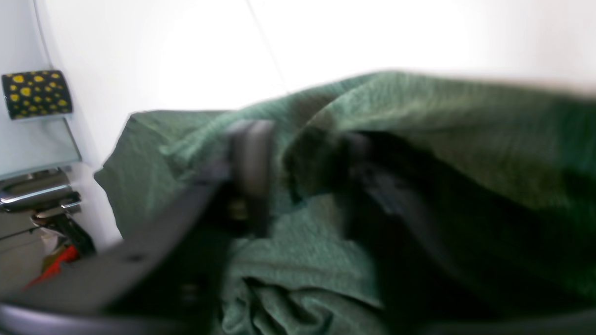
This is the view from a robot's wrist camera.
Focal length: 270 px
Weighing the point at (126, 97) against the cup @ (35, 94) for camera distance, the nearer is the point at (126, 97).
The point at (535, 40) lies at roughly 8.2 cm from the camera.
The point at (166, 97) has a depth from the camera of 24.6 cm.
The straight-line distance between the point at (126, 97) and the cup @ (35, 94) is 34.3 cm.
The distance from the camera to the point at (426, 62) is 10.2 cm.
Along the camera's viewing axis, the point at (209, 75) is 19.6 cm out.
